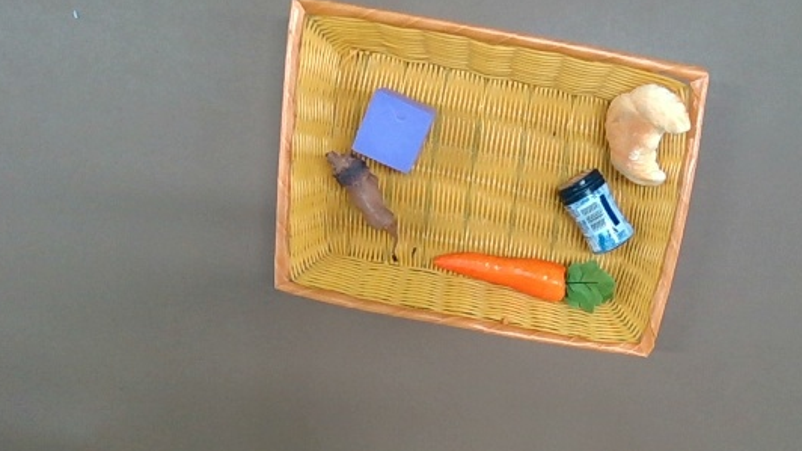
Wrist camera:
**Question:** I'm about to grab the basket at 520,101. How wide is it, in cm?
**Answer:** 39cm.

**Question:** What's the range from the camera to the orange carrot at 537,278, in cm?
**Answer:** 61cm.

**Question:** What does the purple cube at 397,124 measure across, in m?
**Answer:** 0.06m.

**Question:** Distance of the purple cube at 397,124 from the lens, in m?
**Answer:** 0.55m.

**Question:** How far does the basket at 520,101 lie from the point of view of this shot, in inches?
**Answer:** 23in.

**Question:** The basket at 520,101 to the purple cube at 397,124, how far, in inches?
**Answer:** 5in.

